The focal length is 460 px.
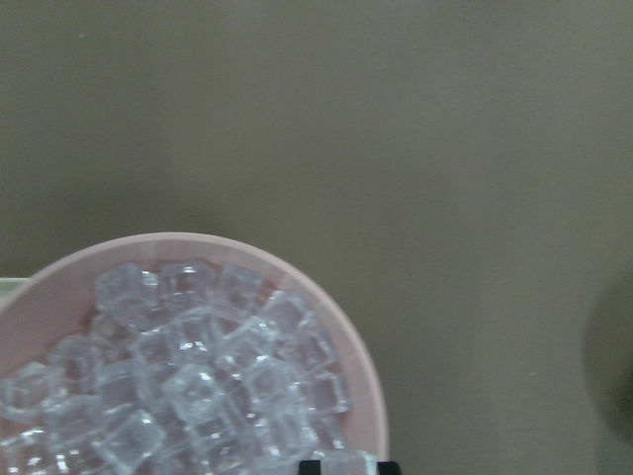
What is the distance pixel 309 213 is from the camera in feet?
1.04

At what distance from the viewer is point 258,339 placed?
0.25 m

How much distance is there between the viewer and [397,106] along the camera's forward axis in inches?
12.96

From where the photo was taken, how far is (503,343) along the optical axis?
32.6cm

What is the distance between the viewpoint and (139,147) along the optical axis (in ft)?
1.01

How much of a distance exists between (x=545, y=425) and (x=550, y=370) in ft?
0.12

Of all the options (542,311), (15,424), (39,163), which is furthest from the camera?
(542,311)

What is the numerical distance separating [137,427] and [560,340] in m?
0.28

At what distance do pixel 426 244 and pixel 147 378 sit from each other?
0.651ft

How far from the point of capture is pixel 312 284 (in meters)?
0.21

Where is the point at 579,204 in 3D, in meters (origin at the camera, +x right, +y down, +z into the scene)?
(0.193, -0.026, 0.339)

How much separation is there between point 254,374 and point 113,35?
245 millimetres

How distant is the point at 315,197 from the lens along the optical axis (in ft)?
1.05

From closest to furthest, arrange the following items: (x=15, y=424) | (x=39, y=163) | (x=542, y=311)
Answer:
(x=15, y=424), (x=39, y=163), (x=542, y=311)

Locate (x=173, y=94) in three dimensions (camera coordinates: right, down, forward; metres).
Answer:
(-0.098, -0.099, 0.314)

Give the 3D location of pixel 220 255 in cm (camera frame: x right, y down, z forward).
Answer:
(-4.9, 0.8, 23.3)

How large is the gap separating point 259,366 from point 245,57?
209 mm

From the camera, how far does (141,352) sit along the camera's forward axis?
24.9 cm

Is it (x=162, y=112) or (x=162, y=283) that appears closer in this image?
(x=162, y=283)

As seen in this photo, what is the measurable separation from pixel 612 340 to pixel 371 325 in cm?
18.0

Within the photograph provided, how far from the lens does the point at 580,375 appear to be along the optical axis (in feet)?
1.08

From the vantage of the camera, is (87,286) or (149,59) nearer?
(87,286)
